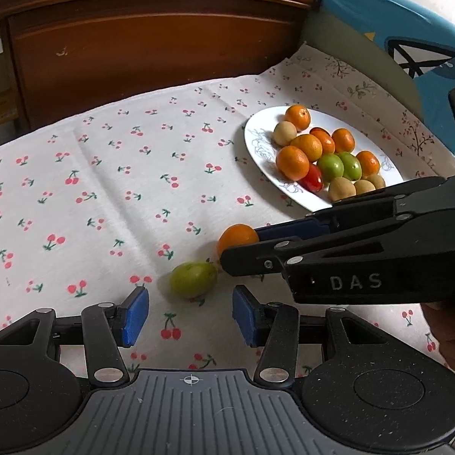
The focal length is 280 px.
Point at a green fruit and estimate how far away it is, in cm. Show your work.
Position in the image: (192, 279)
Edge pixels: (169, 281), (216, 279)
Span in pixels = √((216 - 169)² + (281 - 279)²) = 47 px
Real span ≈ 3.0 cm
Depth = focal length × real span / span in pixels = 280 × 3.0 / 47 = 17.9 cm
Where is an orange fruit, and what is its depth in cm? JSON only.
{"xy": [291, 160], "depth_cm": 23.2}
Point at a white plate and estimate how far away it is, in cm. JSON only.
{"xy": [259, 127], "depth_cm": 29.8}
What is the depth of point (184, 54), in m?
0.35
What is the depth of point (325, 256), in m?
0.10
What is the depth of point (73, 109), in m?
0.35
